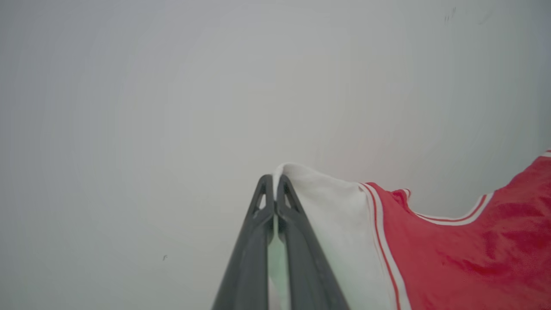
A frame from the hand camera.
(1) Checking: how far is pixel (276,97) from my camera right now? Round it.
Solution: 29 cm
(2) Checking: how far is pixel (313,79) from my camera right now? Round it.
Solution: 30 cm
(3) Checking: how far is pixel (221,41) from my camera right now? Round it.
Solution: 33 cm
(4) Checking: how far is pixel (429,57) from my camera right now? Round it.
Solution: 30 cm
